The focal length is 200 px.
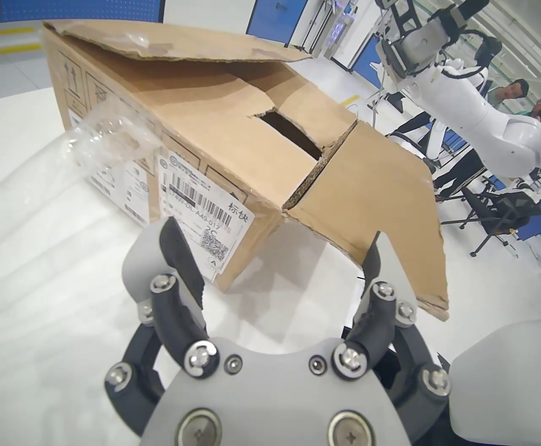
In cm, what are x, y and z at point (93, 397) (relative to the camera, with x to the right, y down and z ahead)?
(-14.8, 14.2, 14.7)

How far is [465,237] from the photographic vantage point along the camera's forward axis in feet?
8.084

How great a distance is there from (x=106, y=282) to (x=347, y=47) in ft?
19.779

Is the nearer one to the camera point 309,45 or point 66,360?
point 66,360

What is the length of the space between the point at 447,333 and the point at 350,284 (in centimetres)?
174.6

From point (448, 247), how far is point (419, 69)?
8.416 feet

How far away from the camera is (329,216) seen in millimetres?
138

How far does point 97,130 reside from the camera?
0.129 metres

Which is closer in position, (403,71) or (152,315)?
(152,315)

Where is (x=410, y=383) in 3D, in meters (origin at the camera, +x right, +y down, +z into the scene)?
(0.044, 0.052, 0.061)

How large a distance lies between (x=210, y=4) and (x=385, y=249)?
3144mm

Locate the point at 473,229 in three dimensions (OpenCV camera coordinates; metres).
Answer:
(2.782, 0.098, 2.681)

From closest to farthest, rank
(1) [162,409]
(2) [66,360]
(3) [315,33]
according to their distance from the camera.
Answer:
(1) [162,409] → (2) [66,360] → (3) [315,33]

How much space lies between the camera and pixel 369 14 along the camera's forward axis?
3.821m

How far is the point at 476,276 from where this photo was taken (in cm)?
202.3

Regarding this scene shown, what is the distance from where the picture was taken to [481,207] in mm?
2167

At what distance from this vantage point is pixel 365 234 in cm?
13.7

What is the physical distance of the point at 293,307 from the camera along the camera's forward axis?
0.913 ft

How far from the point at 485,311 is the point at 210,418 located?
271.8cm

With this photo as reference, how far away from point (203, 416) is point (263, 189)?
0.106 m

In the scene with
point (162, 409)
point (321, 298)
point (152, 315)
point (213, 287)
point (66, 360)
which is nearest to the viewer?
point (162, 409)

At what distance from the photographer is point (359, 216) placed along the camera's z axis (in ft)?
0.484

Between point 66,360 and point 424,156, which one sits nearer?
point 66,360
